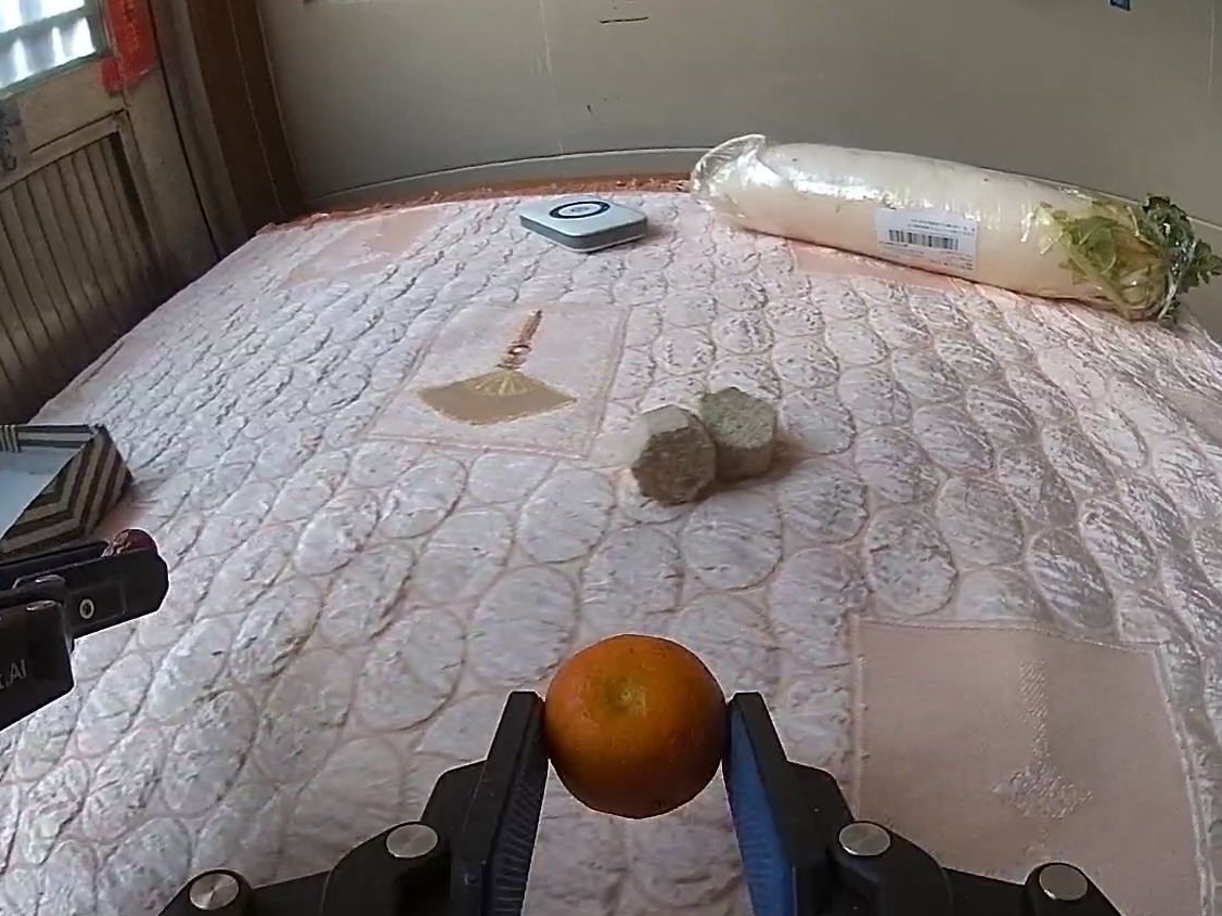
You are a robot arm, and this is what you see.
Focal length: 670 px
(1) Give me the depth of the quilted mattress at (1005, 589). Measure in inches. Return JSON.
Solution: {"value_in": 7.1}
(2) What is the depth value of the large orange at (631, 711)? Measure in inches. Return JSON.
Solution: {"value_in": 4.3}
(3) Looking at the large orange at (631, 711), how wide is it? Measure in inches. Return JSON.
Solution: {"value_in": 1.2}
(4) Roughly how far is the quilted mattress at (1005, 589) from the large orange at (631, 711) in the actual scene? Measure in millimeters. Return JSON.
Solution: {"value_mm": 137}
